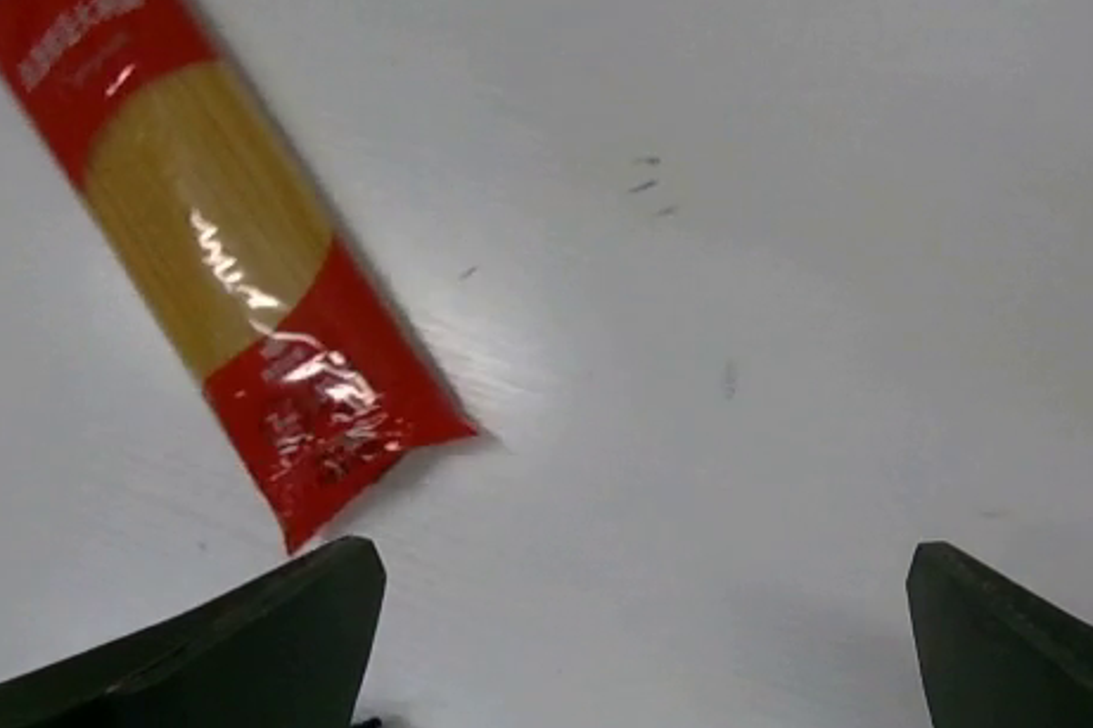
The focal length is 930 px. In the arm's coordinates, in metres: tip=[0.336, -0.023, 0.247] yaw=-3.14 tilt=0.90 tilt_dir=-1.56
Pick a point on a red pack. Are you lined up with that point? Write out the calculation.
Red pack: at (216, 221)
Where the gripper would land if lowered straight down: (677, 503)
Error right in the image ≈ -0.179 m
Error up in the image ≈ 0.109 m
Image right, in the arm's axes = (cos(yaw), sin(yaw)) = (cos(-3.14), sin(-3.14)) = (-1.000, -0.002)
Image up, in the arm's axes = (-sin(yaw), cos(yaw)) = (0.002, -1.000)
Move = error right × image right + error up × image up = -0.179 × (-1.000, -0.002) + 0.109 × (0.002, -1.000) = (0.179, -0.109) m
New position = tip + move = (0.336, -0.023) + (0.179, -0.109) = (0.515, -0.132) m
Length of the move = √(0.179² + (-0.109)²) = 0.210 m
Lined up (within 0.02 m)? 0.210 ≥ 0.02, so no
